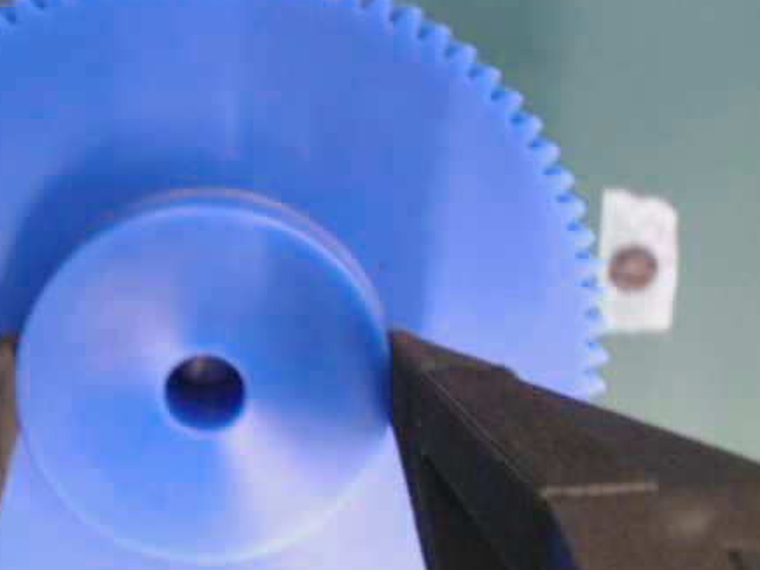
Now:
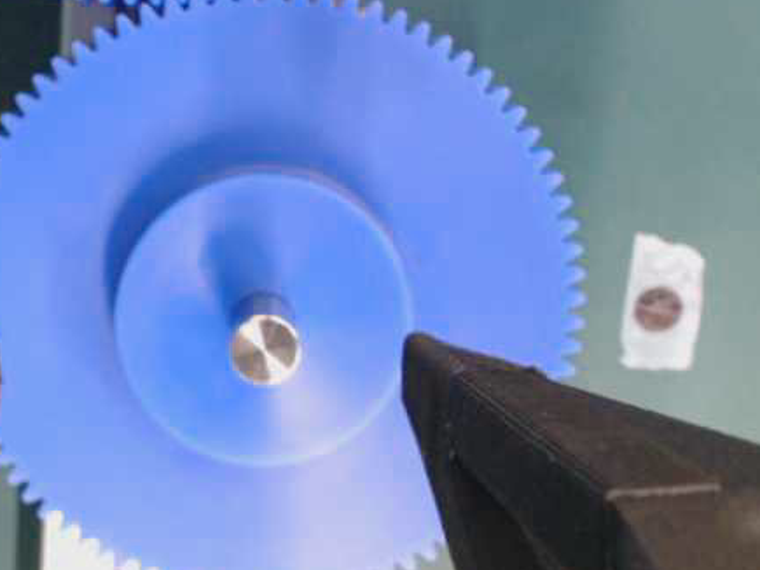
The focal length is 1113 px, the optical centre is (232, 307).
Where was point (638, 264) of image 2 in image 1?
[610, 222]
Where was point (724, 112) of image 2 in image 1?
[689, 56]
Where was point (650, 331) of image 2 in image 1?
[626, 290]
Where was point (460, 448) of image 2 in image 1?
on the gripper
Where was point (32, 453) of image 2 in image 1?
out of view
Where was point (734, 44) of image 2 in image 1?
out of view
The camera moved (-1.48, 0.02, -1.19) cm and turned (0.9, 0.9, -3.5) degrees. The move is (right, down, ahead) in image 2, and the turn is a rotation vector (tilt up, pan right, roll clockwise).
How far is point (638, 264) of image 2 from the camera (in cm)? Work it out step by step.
Match in image 1: (610, 222)
Lens distortion: small
With the camera's turn undone = (610, 222) rotated by (-0.9, -0.9, 3.5) degrees = (594, 263)
Shift in x = 594 - 638 = -44 px
Pixels from centre = 594 - 232 = 362 px
Depth = (focal length · move right - pixels from centre · move ahead) / shift = (1113 · (-1.48) - 362 · (-1.19)) / (-44) = (-1647.24 - (-430.78)) / (-44) = -1216.46 / (-44) = 27.6 cm
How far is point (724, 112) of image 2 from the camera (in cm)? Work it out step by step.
Match in image 1: (689, 56)
Lens distortion: small
With the camera's turn undone = (689, 56) rotated by (-0.9, -0.9, 3.5) degrees = (681, 103)
Shift in x = 681 - 724 = -43 px
Pixels from centre = 681 - 232 = 449 px
Depth = (focal length · move right - pixels from centre · move ahead) / shift = (1113 · (-1.48) - 449 · (-1.19)) / (-43) = (-1647.24 - (-534.31)) / (-43) = -1112.93 / (-43) = 25.9 cm
